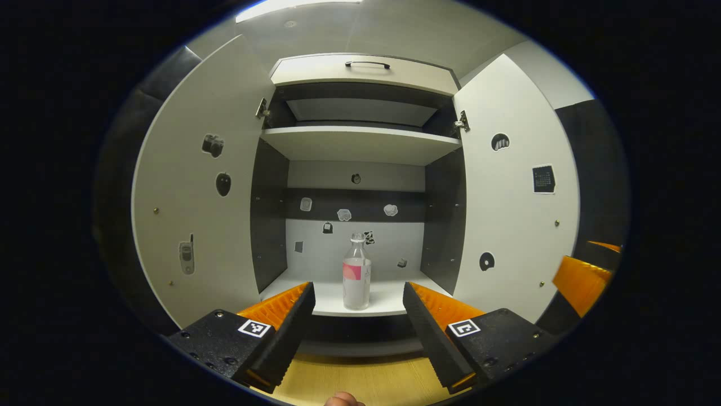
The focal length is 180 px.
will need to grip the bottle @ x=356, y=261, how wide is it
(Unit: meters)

It's about 0.055 m across.

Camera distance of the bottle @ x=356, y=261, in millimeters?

333 mm from the camera.

